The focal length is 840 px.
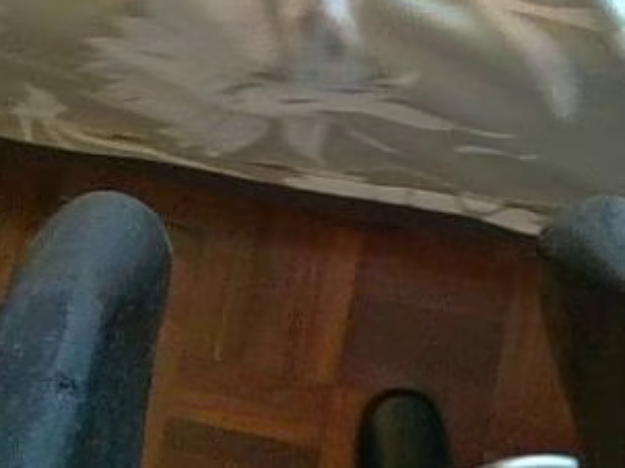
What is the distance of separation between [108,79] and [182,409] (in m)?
0.380

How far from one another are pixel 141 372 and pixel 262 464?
23.88 inches

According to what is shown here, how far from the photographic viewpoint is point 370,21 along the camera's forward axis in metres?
0.291

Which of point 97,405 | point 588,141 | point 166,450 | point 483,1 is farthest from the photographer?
point 166,450

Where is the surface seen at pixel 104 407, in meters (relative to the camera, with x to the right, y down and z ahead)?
(-0.017, 0.014, 0.069)

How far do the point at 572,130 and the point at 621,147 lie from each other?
0.022 m

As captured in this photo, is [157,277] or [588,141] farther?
[588,141]

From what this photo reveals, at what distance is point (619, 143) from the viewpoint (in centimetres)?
32.6

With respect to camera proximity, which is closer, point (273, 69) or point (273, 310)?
point (273, 69)

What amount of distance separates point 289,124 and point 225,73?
0.188ft

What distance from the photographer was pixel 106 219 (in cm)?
9.0

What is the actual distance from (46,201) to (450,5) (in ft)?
1.595

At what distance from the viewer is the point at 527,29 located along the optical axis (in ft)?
0.940

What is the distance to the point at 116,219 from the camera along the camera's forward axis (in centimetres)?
9.1

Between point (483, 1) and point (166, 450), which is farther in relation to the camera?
point (166, 450)

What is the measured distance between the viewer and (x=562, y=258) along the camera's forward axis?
99 mm

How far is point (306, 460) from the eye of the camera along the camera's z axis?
66.6 cm

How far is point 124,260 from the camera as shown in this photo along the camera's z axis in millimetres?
83

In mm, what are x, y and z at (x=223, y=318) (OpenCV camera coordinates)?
(-74, 69, 676)

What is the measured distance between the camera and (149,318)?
8.8 centimetres

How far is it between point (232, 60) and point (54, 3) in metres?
0.070

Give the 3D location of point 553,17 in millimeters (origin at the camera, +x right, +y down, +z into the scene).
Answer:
(82, -74, 281)

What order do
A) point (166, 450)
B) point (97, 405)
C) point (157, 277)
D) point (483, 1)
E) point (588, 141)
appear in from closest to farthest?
1. point (97, 405)
2. point (157, 277)
3. point (483, 1)
4. point (588, 141)
5. point (166, 450)
